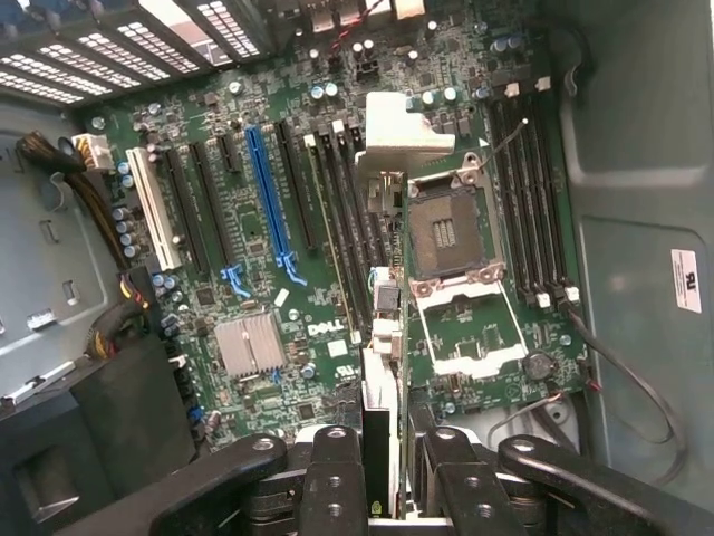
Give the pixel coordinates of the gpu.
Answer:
(382, 336)

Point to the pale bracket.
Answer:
[407,133]

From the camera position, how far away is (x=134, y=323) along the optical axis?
0.956ft

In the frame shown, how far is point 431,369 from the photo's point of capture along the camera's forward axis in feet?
1.101

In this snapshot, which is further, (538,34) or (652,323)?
(538,34)

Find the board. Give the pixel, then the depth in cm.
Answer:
(280, 347), 32.7 cm

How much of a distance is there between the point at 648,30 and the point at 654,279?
0.410 feet

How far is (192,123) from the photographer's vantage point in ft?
1.004

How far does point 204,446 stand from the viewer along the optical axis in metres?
0.343

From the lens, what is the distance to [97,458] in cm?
22.6

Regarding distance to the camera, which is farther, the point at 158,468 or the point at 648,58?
the point at 158,468

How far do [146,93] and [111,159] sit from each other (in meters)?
0.053

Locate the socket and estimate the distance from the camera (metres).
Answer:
[446,229], 0.314 metres

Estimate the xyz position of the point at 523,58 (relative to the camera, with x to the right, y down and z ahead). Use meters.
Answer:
(0.114, -0.145, 0.294)

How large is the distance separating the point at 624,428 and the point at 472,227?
17.5 centimetres

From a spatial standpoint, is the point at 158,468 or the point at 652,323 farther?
the point at 158,468

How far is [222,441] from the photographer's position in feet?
1.148

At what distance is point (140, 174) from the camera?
30.0 centimetres

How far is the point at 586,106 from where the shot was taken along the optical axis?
0.895ft

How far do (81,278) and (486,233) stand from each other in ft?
0.905

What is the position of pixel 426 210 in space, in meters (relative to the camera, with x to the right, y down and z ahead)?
(0.050, -0.045, 0.312)
